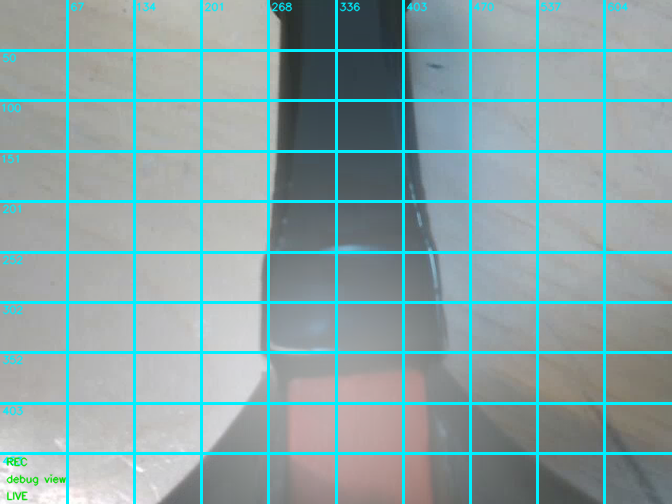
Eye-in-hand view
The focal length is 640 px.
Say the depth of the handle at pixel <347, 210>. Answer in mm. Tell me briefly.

Looks like 92 millimetres.

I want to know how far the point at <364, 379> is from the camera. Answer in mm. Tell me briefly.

It's 87 millimetres away.

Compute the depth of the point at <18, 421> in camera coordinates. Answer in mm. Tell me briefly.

Roughly 134 millimetres.

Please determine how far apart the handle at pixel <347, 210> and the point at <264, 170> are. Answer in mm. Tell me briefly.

Approximately 60 millimetres.

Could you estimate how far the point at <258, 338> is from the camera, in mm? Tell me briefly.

Close to 137 millimetres.

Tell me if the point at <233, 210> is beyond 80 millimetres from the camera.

Yes.

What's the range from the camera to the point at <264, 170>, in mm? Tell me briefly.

148 millimetres, roughly.

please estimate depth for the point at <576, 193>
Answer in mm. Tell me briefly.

Somewhere near 144 millimetres.

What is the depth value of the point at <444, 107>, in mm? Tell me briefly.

Depth: 150 millimetres.

